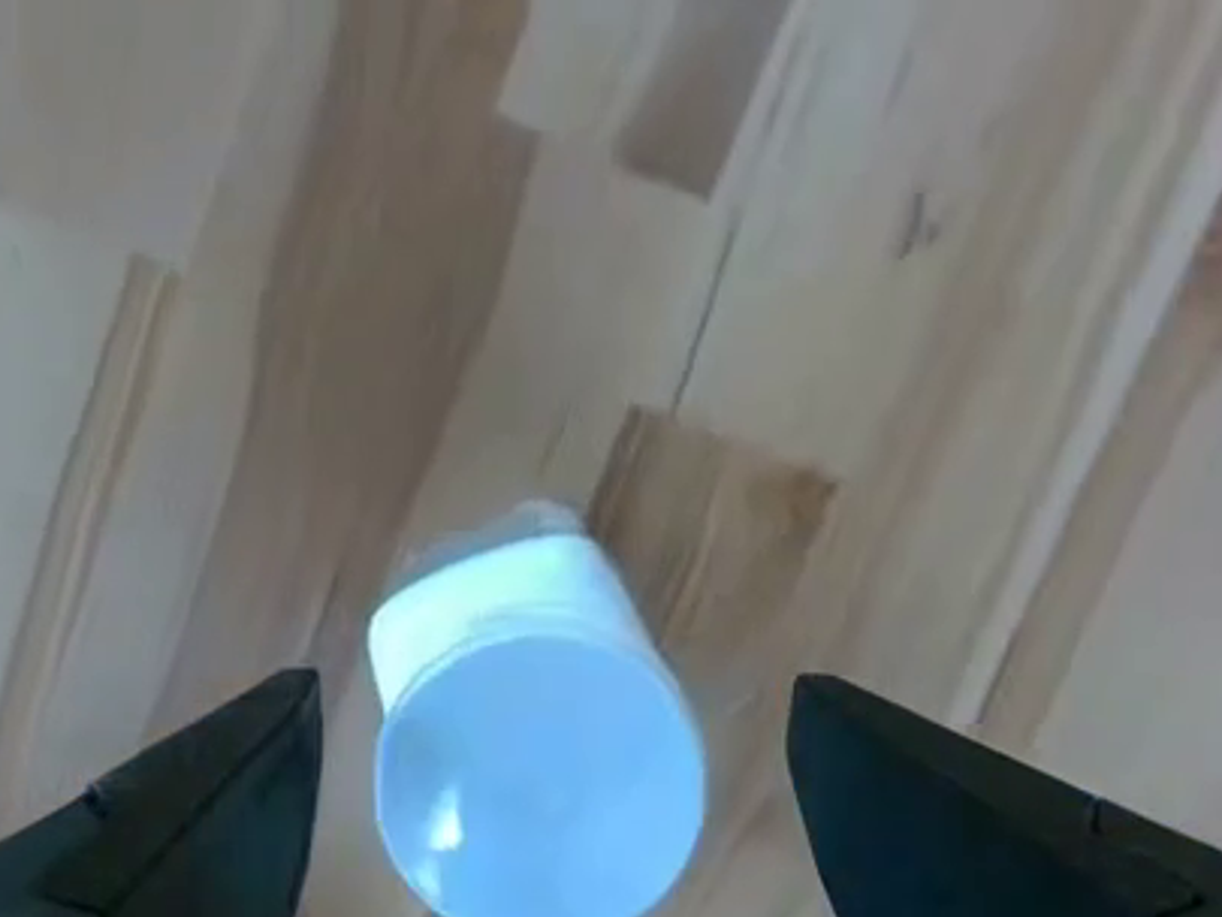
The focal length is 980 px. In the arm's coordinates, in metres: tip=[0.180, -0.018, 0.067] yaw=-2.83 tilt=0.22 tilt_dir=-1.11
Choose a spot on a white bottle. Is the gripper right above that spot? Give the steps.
White bottle: at (535, 773)
Where the gripper would land: (573, 706)
Offset right in the picture: about -0.005 m
Offset up in the picture: about -0.008 m
Picture right, in the arm's axes = (cos(yaw), sin(yaw)) = (cos(-2.83), sin(-2.83)) = (-0.952, -0.307)
Picture up, in the arm's axes = (-sin(yaw), cos(yaw)) = (0.307, -0.952)
Move = offset right * picture right + offset up * picture up = -0.005 * (-0.952, -0.307) + (-0.008) * (0.307, -0.952) = (0.002, 0.009) m
Target = tip + move = (0.180, -0.018) + (0.002, 0.009) = (0.182, -0.009) m
Length of the move = sqrt(0.002^2 + 0.009^2) = 0.009 m
Lined up (within 0.02 m)? 0.009 < 0.02, so yes
